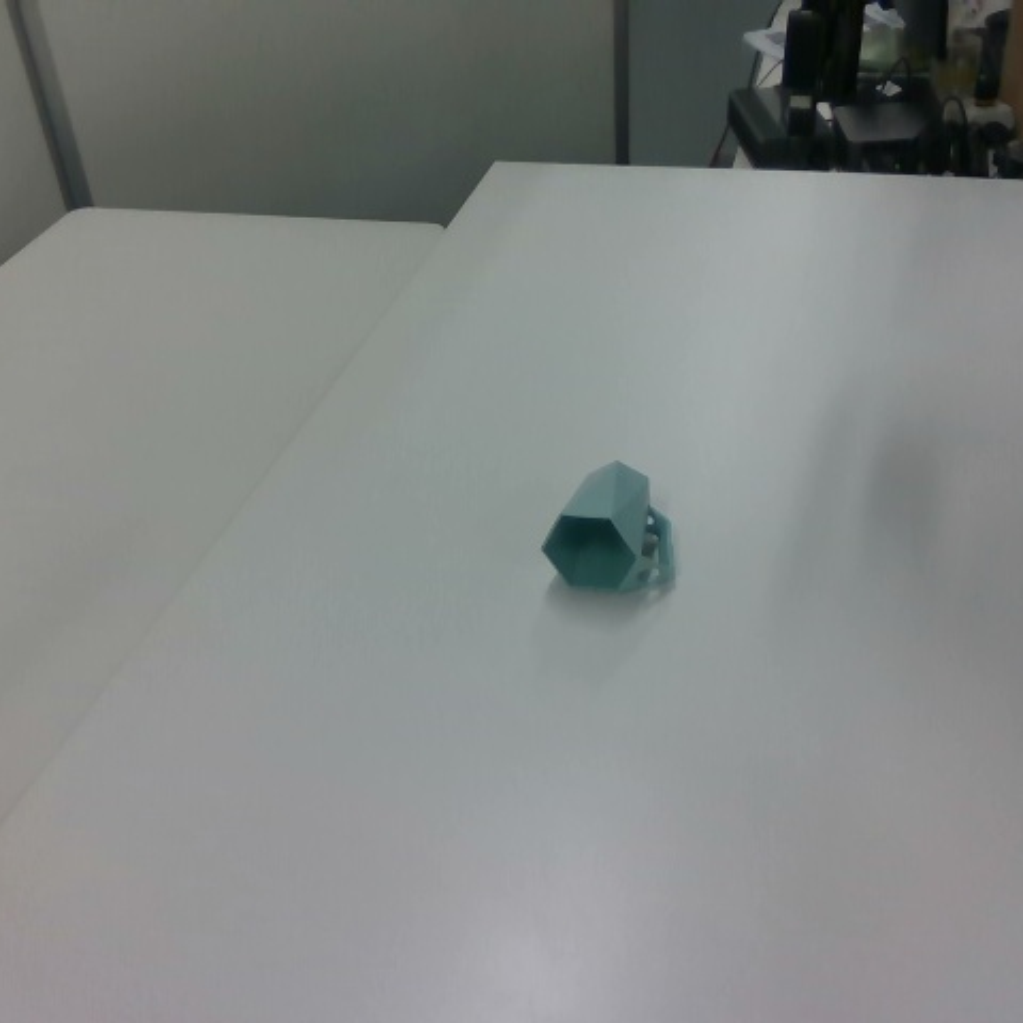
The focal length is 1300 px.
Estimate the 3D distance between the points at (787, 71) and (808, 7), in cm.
5.4
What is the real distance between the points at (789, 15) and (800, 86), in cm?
5.5
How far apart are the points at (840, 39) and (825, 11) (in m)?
0.073
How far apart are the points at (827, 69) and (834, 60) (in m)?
0.009
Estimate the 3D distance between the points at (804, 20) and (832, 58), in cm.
12.7
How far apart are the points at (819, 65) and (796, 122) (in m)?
0.048
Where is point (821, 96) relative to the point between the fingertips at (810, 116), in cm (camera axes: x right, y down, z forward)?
1.8, -2.6, 3.0
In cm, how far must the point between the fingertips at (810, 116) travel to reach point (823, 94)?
4.4
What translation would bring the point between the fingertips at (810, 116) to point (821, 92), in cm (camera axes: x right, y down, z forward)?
1.8, -2.9, 2.8
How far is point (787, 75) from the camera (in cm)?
104.9
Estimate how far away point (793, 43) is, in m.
1.033
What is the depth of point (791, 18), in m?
1.026
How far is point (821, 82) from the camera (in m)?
1.150
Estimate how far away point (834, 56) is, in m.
1.136
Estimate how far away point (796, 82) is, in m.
1.046
